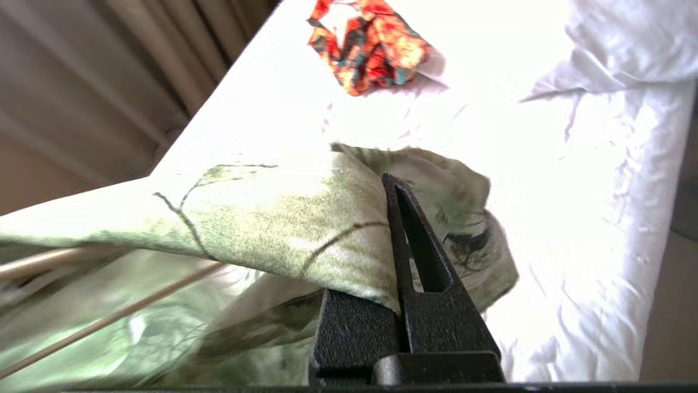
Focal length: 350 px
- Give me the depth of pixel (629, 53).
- roughly 747 mm
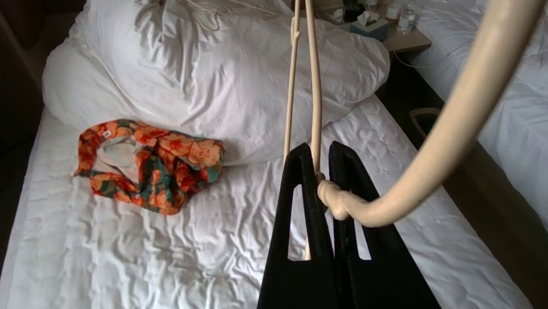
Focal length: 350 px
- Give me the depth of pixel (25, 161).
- roughly 1924 mm
